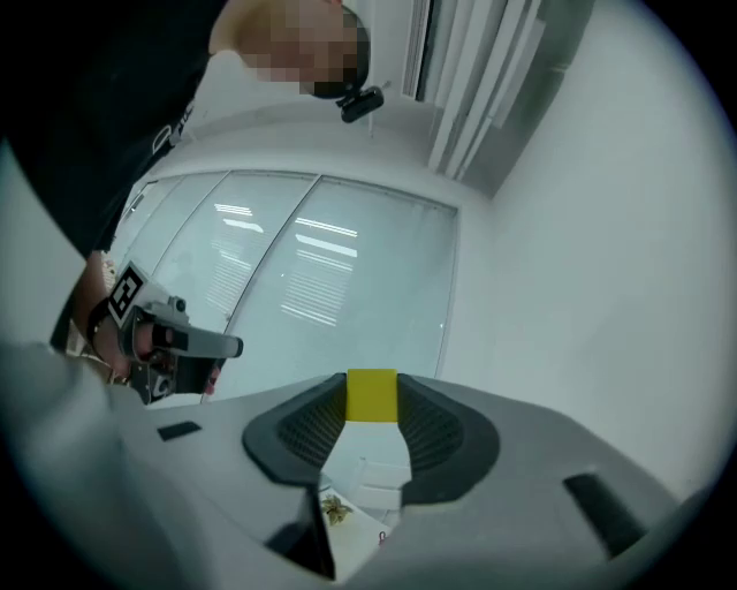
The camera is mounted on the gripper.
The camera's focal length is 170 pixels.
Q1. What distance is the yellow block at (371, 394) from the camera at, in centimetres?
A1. 10.0 centimetres

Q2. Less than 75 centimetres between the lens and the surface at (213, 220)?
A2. nope

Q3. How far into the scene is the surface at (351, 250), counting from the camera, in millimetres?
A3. 995 millimetres

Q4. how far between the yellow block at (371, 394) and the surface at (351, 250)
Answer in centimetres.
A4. 95.1 centimetres

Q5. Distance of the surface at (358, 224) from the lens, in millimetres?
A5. 1072 millimetres

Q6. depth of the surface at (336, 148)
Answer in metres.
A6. 1.396 metres

